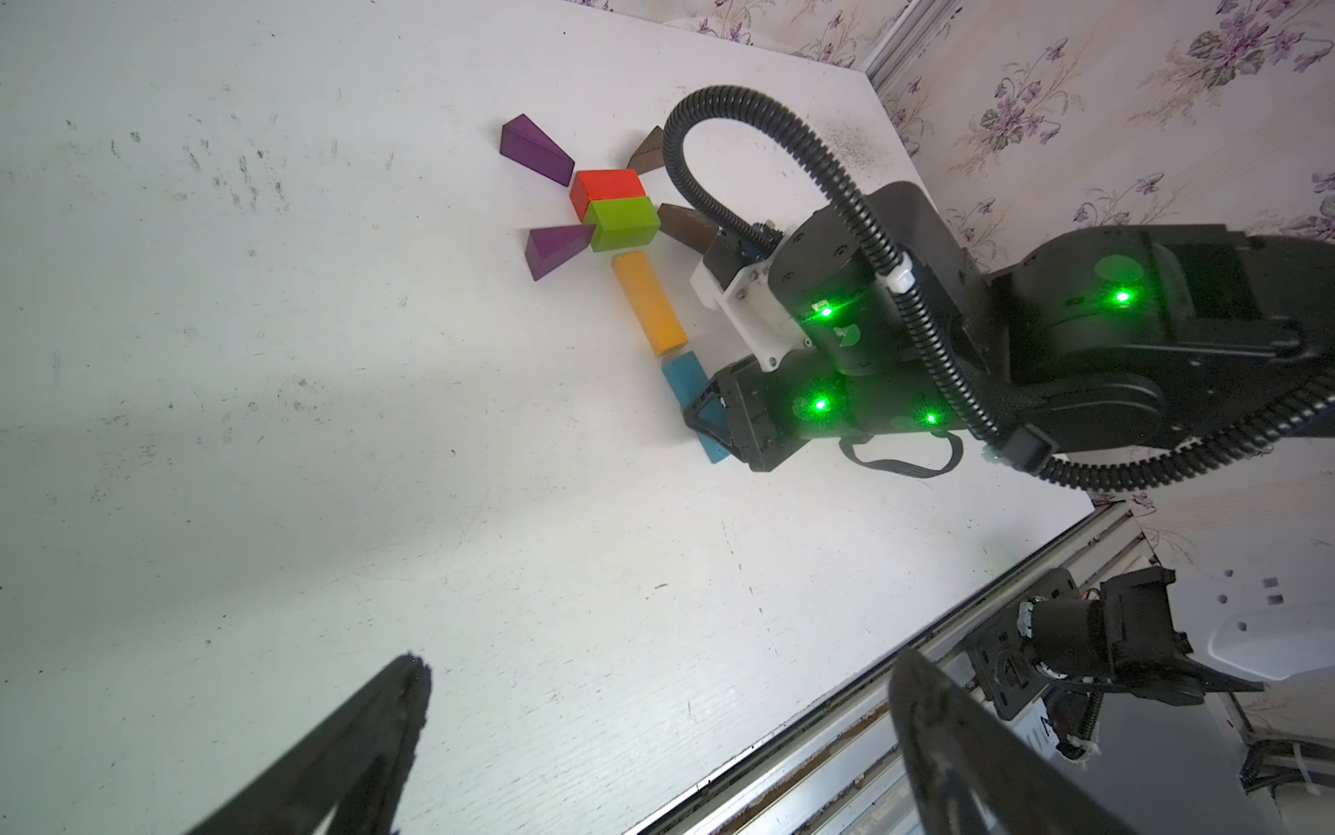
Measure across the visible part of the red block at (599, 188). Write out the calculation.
Real size: about 6.5 cm
Edges: (571, 199), (637, 174)
Apparent size = sqrt((637 - 571)^2 + (199 - 174)^2) = 71 px
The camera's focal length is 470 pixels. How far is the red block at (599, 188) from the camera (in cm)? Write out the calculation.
Distance = focal length * real size / apparent size = 470 * 6.5 / 71 = 43.0 cm
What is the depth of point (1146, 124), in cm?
57.6
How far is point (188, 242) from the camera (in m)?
0.294
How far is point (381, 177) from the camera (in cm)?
36.1
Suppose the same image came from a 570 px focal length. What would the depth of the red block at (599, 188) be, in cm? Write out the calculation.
Distance = focal length * real size / apparent size = 570 * 6.5 / 71 = 52.2 cm
